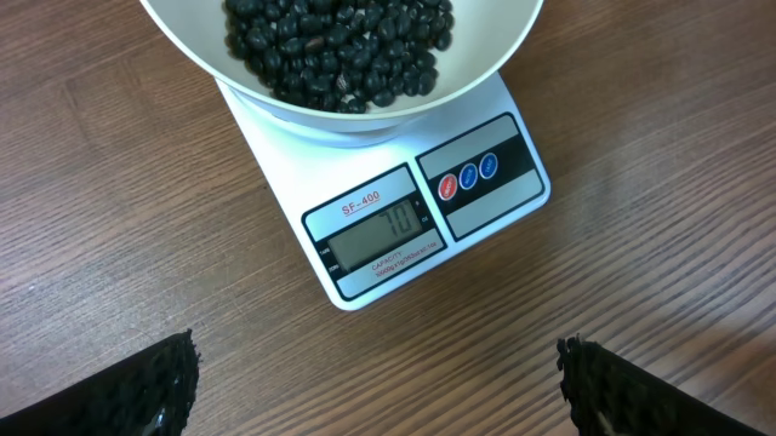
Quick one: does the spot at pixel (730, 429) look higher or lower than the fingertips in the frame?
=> Lower.
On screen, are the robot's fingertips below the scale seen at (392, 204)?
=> Yes.
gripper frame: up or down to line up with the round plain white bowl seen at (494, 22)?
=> Up.
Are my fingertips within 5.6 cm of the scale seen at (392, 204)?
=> no
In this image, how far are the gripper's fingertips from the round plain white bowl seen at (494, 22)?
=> 160 mm.
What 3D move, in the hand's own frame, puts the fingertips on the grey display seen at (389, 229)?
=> Right 1 mm, down 32 mm, forward 128 mm.
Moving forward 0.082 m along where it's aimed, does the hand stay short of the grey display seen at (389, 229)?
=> yes
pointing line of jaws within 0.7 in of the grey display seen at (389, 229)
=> no
